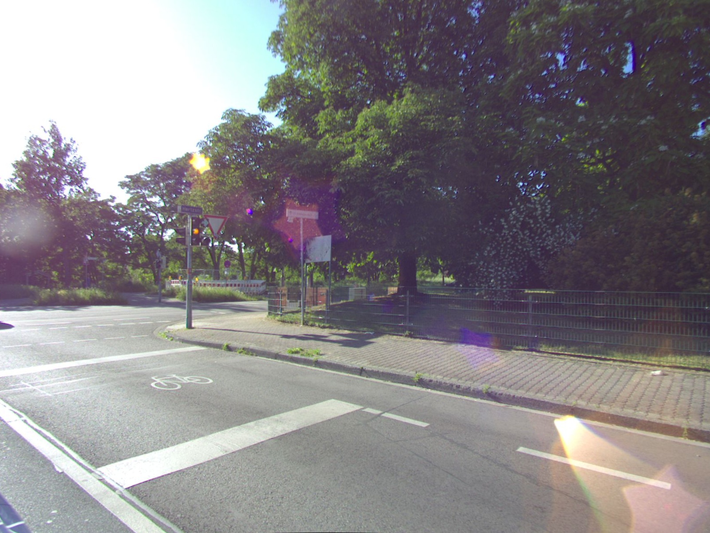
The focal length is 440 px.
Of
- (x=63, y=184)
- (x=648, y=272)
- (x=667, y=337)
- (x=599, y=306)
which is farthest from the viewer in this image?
(x=63, y=184)

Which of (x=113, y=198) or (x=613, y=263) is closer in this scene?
(x=613, y=263)

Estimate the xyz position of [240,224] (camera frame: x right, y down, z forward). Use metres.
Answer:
(-4.07, -1.46, 15.49)

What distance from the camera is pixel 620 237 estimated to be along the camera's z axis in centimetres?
997

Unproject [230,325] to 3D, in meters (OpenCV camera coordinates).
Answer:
(-3.02, 1.38, 10.59)

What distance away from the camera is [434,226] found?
39.4ft

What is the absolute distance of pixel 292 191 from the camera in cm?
1373

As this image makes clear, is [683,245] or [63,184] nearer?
[683,245]

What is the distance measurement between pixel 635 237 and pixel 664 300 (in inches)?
51.7

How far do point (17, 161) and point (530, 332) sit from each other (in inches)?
1783

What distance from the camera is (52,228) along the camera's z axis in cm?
3798

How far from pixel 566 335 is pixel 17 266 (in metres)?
58.5

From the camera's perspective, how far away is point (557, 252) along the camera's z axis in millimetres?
10415

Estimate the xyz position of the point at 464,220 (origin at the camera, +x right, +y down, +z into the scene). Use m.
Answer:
(2.94, -1.20, 12.13)

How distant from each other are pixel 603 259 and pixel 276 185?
962 cm

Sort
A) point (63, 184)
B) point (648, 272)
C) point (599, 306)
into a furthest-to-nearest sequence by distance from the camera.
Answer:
point (63, 184)
point (599, 306)
point (648, 272)

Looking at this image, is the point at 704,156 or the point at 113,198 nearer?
the point at 704,156

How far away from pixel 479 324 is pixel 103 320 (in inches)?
435

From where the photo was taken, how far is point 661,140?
36.5 ft

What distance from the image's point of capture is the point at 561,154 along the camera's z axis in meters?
11.7

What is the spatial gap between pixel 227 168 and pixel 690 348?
557 inches

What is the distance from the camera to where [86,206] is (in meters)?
40.9

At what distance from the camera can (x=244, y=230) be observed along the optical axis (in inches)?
703
